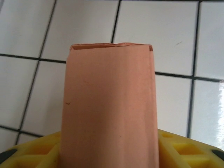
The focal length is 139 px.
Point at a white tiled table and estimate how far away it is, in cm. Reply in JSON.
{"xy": [175, 31], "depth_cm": 16.8}
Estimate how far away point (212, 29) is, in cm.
16.0
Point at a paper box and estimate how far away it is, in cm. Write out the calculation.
Location: (110, 105)
Edge pixels: (63, 105), (156, 105)
Apparent size = 156 - 63 = 93 px
True size ~ 4.4 cm
Distance = focal length * true size / apparent size = 139 * 4.4 / 93 = 6.6 cm
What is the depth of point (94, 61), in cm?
6.9
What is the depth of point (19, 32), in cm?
21.0
